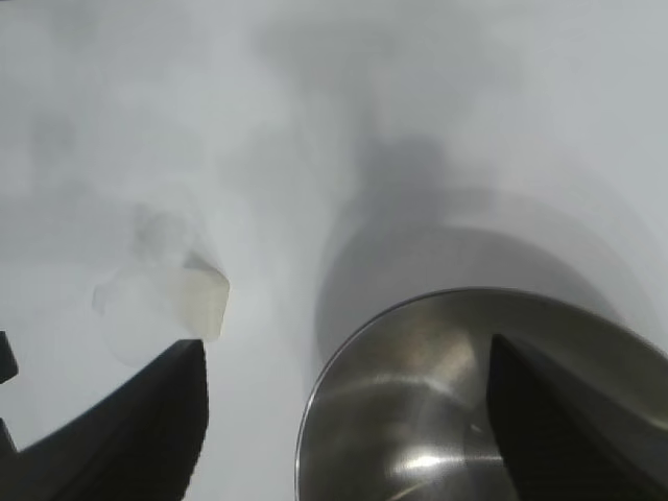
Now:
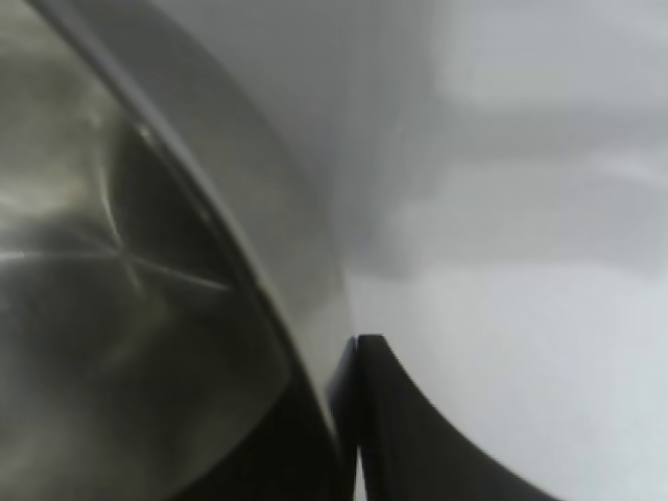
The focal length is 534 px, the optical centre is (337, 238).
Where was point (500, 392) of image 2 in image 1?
out of view
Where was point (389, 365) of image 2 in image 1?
on the gripper
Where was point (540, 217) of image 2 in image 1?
out of view
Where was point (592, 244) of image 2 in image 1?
out of view
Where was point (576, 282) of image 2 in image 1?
out of view
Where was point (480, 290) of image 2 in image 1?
out of view
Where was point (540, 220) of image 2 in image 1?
out of view
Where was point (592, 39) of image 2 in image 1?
out of view
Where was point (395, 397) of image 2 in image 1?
on the gripper
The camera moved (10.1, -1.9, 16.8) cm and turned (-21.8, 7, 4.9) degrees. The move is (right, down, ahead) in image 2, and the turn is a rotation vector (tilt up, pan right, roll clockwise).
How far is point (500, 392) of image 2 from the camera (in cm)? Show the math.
Match in image 1: out of view, so can't triangulate
Estimated depth ≈ 19.0 cm
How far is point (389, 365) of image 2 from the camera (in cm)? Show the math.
Match in image 1: it moves with the camera, so can't triangulate
Estimated depth ≈ 10.2 cm
